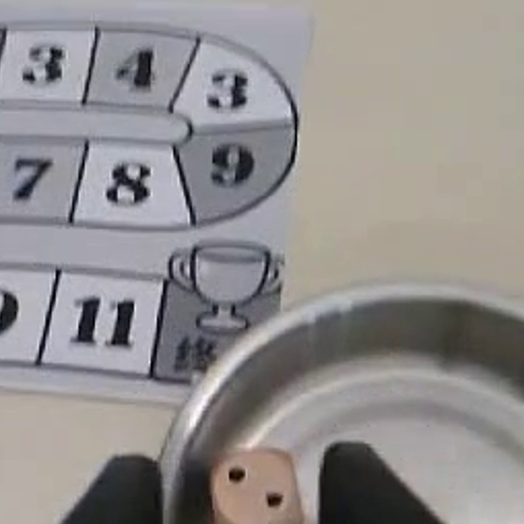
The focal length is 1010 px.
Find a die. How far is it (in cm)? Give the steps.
Position in the image: (254, 481)
Endpoints: (213, 509), (298, 495)
Size in the image = sqrt((298 - 213)^2 + (509 - 495)^2) = 86 px
True size: about 2.9 cm
Depth = focal length * true size / size in the image = 1010 * 2.9 / 86 = 34.1 cm
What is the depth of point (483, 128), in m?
0.446
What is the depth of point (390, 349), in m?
0.383
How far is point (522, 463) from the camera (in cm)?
36.8
